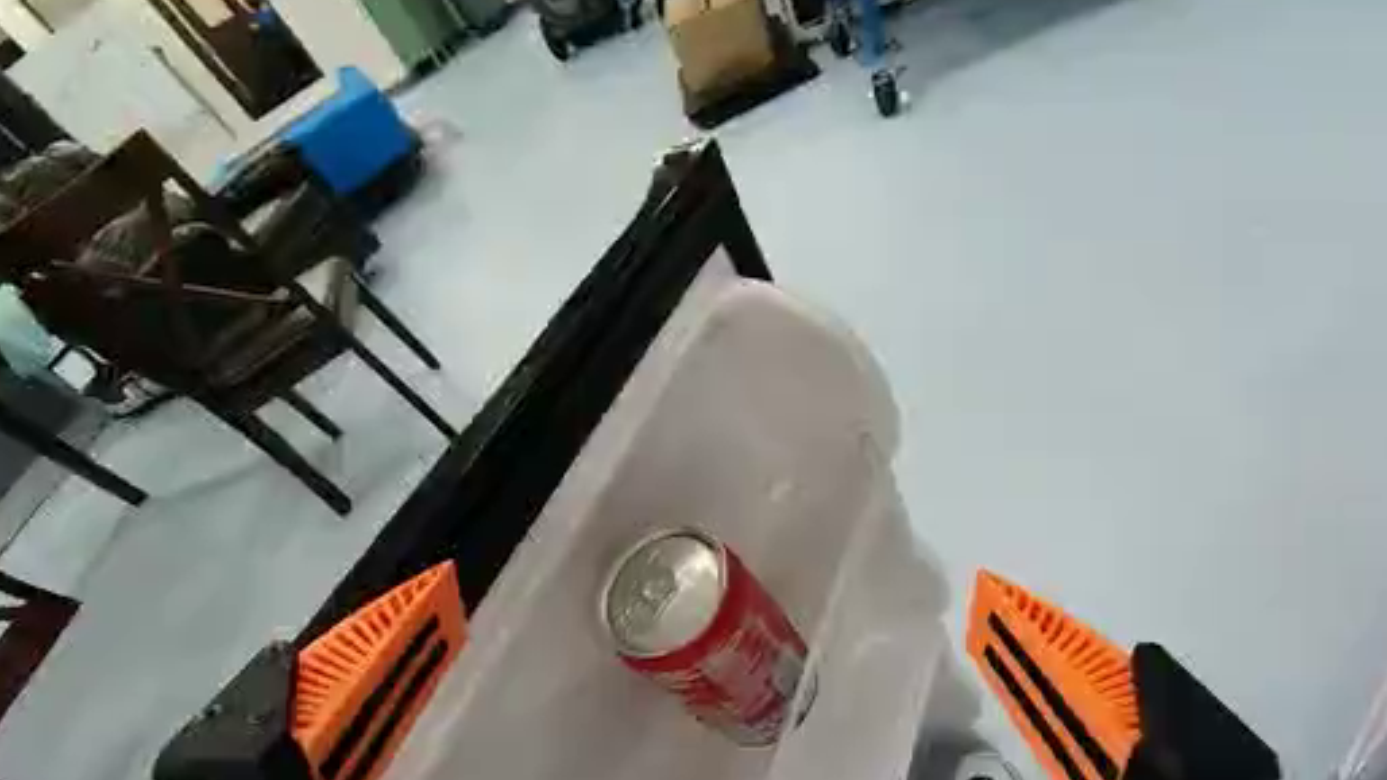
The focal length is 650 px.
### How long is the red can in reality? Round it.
About 0.1 metres.

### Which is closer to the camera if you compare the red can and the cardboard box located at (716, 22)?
The red can.

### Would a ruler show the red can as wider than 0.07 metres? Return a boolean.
False

